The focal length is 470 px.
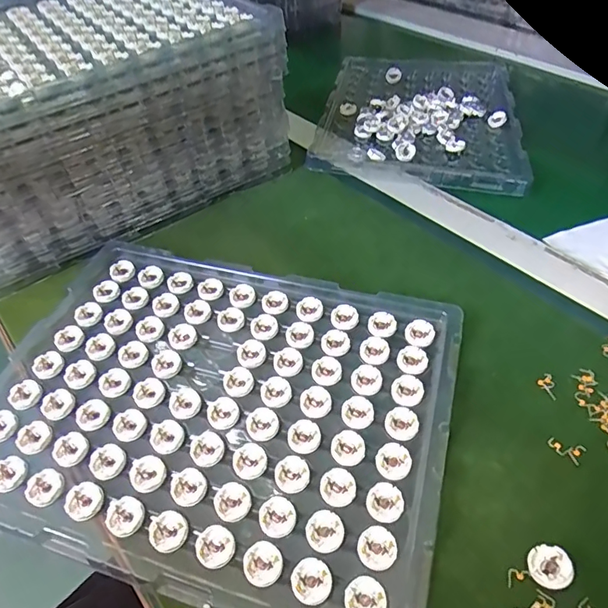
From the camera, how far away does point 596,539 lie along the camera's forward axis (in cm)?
28.6

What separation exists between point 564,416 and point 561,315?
0.10 meters

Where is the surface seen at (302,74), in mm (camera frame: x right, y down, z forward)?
(-3, -465, 948)

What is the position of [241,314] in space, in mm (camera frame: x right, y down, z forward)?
(-55, 9, 408)

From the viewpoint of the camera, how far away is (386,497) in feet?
0.98

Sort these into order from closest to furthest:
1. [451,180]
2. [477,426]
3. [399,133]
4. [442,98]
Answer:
1. [477,426]
2. [451,180]
3. [399,133]
4. [442,98]

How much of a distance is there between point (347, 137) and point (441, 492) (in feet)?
1.50

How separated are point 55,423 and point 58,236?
0.19m

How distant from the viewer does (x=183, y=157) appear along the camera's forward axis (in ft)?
1.54

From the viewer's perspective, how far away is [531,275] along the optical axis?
1.424 ft

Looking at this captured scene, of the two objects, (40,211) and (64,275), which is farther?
(64,275)

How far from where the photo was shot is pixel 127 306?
1.380 ft

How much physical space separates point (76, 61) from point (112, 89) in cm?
4.4

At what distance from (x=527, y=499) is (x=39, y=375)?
37.3 centimetres

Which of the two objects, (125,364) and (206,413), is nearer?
(206,413)

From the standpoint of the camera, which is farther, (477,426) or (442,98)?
(442,98)

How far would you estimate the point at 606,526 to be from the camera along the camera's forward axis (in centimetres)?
29.1

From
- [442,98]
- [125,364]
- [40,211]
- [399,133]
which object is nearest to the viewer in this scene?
[125,364]

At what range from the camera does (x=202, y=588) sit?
0.878 feet

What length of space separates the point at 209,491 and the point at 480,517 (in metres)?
0.17

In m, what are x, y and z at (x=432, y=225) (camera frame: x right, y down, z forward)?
(0.132, -0.081, 0.479)

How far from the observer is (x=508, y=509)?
0.30 m

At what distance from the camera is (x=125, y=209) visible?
47.1cm
